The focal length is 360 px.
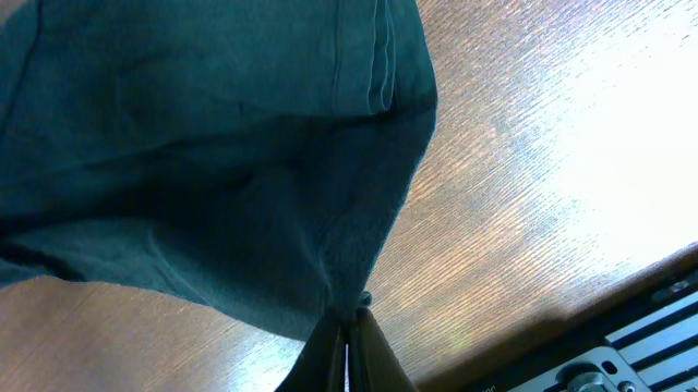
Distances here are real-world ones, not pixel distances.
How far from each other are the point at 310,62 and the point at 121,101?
14.9 centimetres

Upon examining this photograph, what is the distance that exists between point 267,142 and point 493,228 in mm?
164

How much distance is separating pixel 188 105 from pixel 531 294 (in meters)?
0.274

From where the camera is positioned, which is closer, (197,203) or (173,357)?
(197,203)

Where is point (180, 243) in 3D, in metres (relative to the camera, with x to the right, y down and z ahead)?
(-0.128, 0.038, 0.272)

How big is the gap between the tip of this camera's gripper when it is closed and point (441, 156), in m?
0.157

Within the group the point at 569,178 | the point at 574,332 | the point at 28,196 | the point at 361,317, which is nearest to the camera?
the point at 361,317

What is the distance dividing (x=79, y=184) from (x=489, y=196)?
1.040 ft

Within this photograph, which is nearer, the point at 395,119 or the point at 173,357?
the point at 395,119

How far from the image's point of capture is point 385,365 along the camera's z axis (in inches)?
2.43

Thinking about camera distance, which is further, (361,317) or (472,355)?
(472,355)

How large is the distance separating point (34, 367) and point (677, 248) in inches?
22.30

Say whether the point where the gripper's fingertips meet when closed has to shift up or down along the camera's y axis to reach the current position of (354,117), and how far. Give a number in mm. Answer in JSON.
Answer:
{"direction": "up", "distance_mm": 85}

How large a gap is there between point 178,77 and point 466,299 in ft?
0.841

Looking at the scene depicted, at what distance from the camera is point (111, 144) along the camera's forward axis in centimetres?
27.1

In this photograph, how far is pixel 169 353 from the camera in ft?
1.058

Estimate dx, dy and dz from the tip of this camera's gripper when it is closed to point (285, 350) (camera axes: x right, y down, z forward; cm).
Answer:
(-5.1, 9.6, 20.2)

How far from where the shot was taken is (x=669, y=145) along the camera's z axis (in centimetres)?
20.1

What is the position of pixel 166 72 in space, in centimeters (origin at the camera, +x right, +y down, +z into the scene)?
(-12.5, -8.6, 24.6)

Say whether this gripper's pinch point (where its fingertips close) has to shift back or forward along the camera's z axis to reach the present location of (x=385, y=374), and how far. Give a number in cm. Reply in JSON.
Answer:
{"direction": "back", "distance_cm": 3.6}

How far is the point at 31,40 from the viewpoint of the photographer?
0.848 feet

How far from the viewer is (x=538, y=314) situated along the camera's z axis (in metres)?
0.245

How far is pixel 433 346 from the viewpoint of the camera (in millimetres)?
268

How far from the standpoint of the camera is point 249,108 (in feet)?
0.793

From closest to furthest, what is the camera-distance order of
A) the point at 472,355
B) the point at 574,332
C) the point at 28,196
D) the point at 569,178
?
1. the point at 569,178
2. the point at 574,332
3. the point at 472,355
4. the point at 28,196

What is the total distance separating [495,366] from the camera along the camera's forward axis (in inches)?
10.35

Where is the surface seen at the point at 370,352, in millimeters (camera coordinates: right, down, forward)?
(5, 30, 66)
